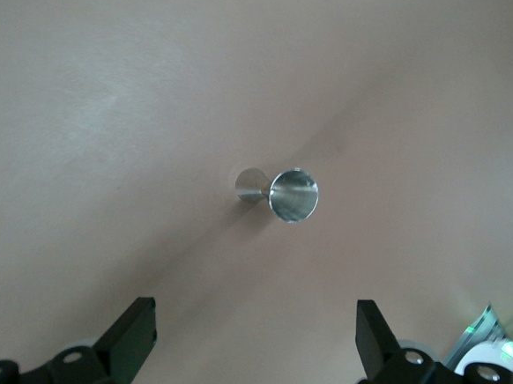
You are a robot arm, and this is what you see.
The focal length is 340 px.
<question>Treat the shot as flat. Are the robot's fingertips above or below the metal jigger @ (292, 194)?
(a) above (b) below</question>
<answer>b</answer>
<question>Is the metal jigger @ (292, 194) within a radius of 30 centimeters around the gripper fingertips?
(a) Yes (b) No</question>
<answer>a</answer>
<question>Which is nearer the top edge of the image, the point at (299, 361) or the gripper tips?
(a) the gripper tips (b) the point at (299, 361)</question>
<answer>a</answer>
